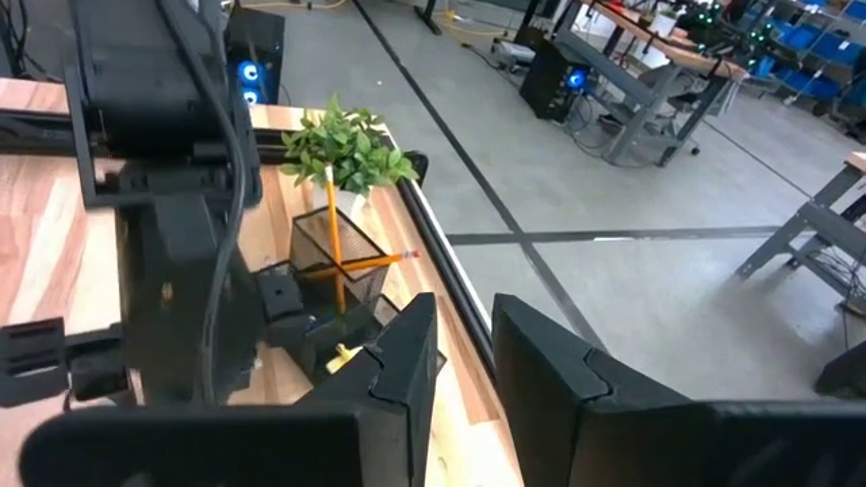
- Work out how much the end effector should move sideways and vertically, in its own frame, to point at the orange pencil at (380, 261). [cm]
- Shift 6.1 cm to the left and 12.0 cm down.
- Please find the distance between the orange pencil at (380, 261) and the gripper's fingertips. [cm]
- The orange pencil at (380, 261) is 33.9 cm away.
